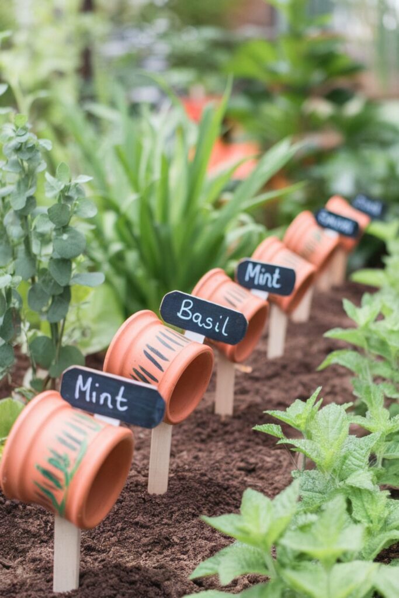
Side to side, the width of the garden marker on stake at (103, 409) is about 5.4 cm.
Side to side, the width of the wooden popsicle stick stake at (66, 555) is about 1.4 cm.
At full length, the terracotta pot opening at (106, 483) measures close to 5.6 cm.
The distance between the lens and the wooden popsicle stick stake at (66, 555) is 59.1 cm.
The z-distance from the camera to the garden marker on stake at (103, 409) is 58.8 cm.
